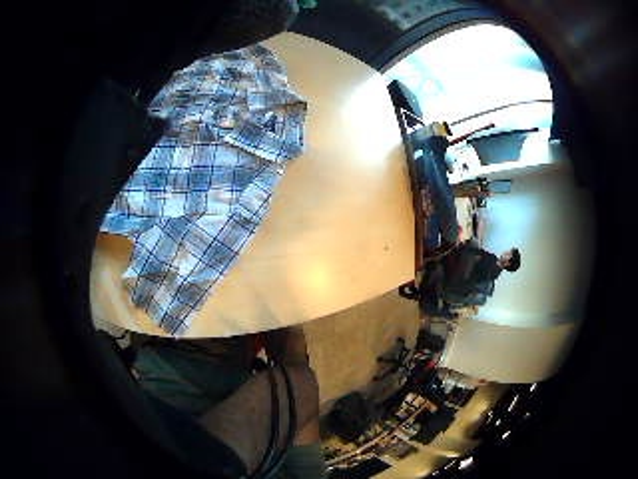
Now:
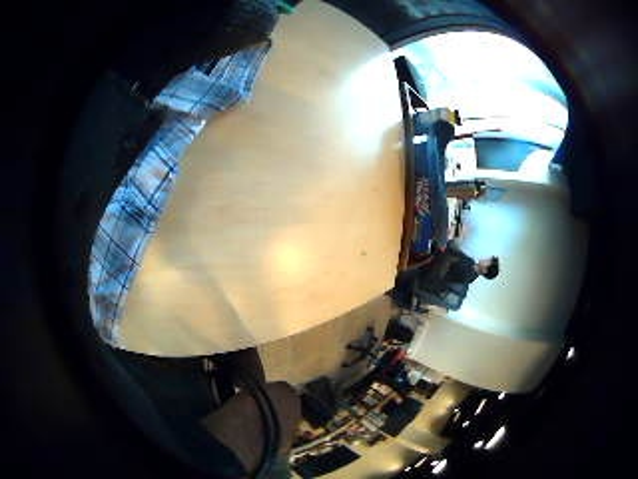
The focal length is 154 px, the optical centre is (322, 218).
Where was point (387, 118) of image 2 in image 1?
[388, 143]
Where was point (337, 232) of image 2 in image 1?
[363, 232]
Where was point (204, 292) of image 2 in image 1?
[278, 275]
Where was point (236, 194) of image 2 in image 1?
[299, 209]
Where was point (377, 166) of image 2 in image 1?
[385, 181]
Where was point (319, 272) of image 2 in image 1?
[354, 261]
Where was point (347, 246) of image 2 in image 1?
[371, 242]
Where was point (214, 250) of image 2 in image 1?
[287, 244]
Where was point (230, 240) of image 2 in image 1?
[297, 238]
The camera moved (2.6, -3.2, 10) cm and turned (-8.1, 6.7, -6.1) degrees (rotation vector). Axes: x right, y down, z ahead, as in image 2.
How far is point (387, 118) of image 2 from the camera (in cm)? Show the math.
Match in image 1: (388, 143)
Lens distortion: too large to triangulate
Depth by eye: about 30.9 cm
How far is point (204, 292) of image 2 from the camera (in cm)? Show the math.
Match in image 1: (278, 275)
Lens distortion: too large to triangulate
Depth by eye: about 13.1 cm
